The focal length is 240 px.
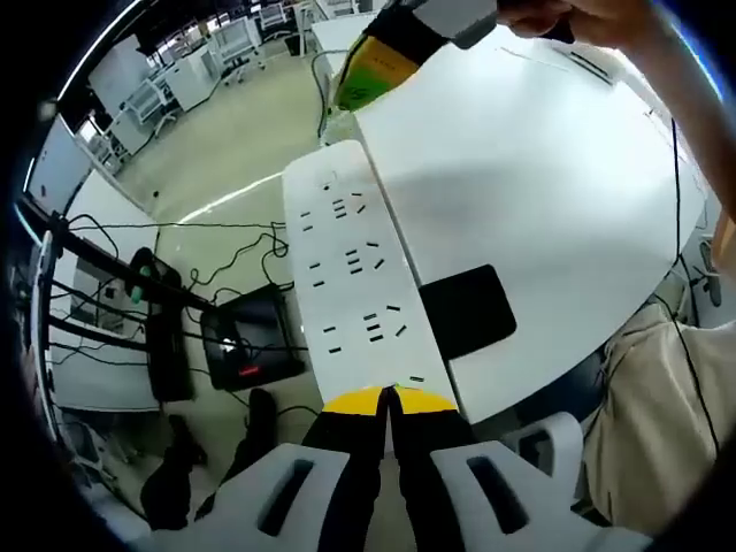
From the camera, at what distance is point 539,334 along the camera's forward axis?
14.0cm

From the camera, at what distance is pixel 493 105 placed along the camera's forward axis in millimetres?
231

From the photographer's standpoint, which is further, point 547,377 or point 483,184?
point 483,184

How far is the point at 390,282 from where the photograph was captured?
0.141m

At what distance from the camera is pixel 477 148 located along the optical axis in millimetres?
198

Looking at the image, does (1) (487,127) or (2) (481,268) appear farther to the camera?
(1) (487,127)

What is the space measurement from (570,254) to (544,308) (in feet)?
0.198

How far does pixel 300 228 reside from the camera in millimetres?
161

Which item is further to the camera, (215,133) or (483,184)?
(215,133)

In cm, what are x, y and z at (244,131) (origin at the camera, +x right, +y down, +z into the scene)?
(-105.2, -107.9, 135.4)

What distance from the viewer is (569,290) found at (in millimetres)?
149

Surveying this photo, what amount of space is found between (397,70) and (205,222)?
4.740 ft

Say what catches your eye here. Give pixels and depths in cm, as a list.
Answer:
- white power strip [351, 276]: 14.5 cm
- white table [541, 173]: 18.9 cm

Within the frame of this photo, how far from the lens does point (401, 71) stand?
3.25 inches

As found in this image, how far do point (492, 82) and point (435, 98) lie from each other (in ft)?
0.471

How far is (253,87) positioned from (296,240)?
279.7 centimetres

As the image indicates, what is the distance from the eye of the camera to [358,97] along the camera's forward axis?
0.099 meters

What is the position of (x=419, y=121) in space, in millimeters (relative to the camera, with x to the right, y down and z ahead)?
(36, -160, 214)
